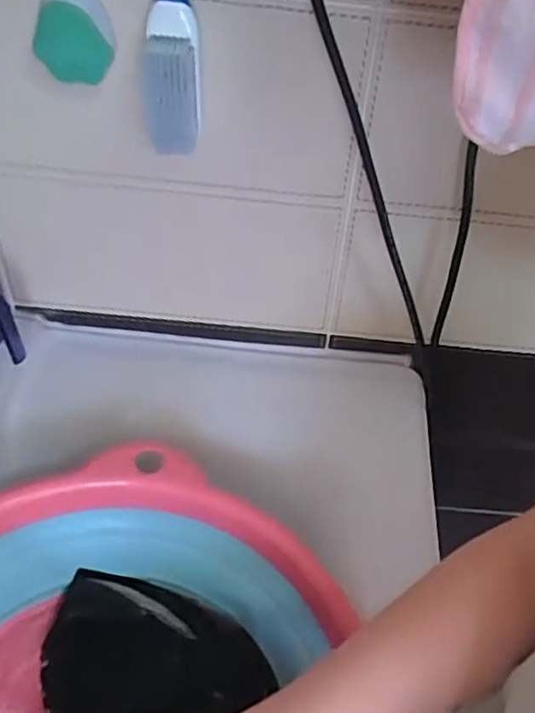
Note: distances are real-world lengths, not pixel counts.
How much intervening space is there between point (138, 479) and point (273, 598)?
0.444 feet

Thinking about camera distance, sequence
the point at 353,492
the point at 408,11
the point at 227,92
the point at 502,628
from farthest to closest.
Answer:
the point at 353,492 → the point at 227,92 → the point at 408,11 → the point at 502,628

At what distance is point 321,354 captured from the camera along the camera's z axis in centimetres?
66.7

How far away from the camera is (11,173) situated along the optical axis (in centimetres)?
55.3

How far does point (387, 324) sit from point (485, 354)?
10.4 centimetres

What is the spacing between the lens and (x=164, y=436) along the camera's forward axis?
2.000ft

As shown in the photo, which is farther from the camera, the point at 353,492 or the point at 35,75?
the point at 353,492

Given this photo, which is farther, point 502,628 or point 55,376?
point 55,376

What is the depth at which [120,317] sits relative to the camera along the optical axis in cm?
66.1

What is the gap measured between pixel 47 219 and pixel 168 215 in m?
0.11

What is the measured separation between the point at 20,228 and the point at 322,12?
32.8 cm

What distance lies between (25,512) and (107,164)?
270mm

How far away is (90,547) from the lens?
549mm

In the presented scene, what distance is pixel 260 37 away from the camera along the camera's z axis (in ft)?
1.47

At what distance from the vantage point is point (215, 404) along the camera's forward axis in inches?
24.00

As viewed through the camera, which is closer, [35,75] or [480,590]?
[480,590]

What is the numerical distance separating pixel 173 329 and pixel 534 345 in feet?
1.15

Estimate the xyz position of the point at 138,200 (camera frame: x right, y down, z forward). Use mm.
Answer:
(-105, -129, 560)

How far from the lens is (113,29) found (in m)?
0.45

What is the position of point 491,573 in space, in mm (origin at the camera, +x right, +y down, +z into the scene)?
(125, 120, 374)

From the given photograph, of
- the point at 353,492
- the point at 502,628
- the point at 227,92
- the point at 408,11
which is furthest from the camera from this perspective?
the point at 353,492

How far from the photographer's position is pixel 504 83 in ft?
0.91

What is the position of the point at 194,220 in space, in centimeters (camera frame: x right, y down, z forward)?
(-6.1, -11.4, 57.0)
